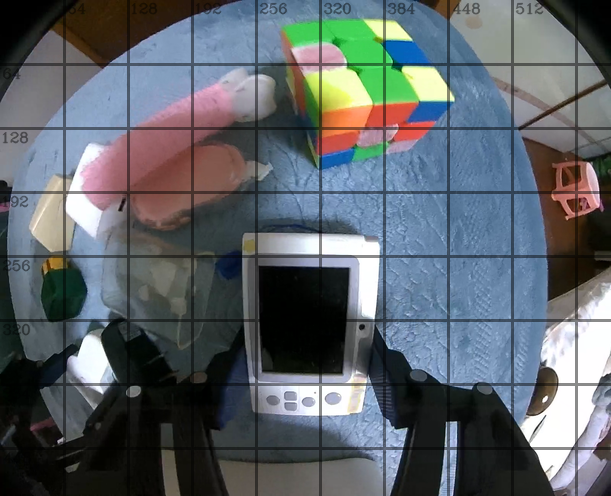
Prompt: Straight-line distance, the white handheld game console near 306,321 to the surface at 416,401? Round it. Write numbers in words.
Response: Two inches.

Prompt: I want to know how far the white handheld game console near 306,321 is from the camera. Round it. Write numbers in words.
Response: Three inches.

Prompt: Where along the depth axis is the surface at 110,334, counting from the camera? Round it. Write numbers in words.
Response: Three inches.

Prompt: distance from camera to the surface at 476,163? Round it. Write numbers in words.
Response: Four inches.

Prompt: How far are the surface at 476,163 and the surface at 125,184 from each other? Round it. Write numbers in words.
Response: Seven inches.

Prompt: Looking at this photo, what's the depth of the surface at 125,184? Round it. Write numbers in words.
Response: Three inches.

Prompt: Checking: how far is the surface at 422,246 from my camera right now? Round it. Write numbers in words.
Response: Four inches.

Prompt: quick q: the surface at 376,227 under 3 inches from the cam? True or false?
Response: False.

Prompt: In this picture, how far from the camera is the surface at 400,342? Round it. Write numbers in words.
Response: Four inches.

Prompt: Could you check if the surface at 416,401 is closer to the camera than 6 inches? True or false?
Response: True.

